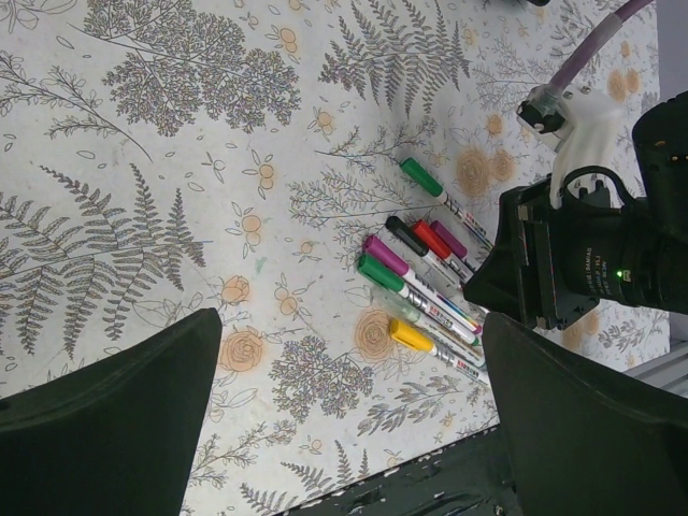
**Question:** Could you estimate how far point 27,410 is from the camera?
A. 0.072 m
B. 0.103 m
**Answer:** A.

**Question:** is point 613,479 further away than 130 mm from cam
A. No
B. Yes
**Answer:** A.

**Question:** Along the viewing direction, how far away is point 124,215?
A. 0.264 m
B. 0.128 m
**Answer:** A.

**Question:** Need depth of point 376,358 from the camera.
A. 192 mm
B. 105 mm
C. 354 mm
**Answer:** C.

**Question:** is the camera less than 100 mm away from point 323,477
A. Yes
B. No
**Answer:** B.

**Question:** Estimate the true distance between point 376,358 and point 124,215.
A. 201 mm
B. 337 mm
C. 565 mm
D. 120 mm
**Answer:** A.

